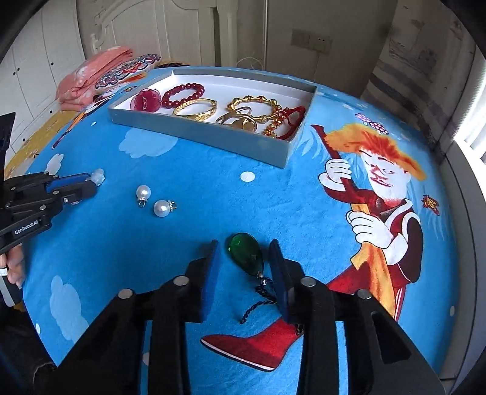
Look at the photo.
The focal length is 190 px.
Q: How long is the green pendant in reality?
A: 32mm
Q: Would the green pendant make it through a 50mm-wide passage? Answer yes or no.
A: yes
